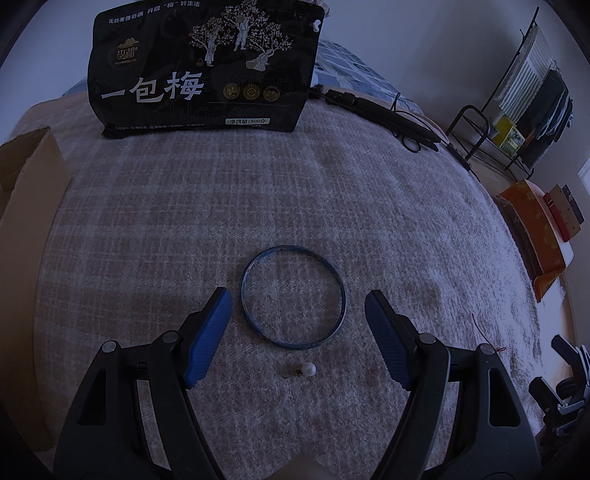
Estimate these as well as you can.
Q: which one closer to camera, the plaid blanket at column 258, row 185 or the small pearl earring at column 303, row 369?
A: the small pearl earring
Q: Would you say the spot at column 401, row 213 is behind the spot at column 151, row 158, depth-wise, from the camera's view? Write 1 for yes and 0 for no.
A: 1
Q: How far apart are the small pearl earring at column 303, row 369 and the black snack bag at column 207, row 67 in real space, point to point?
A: 0.253 m
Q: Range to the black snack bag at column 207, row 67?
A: 0.159 m
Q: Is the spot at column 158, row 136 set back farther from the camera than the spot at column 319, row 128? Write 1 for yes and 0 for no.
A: 0
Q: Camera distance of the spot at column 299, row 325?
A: 0.129 m
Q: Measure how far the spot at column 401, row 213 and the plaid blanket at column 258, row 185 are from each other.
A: 0.138 m
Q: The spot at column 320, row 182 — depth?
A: 0.201 m
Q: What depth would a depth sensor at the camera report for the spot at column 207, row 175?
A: 0.174 m
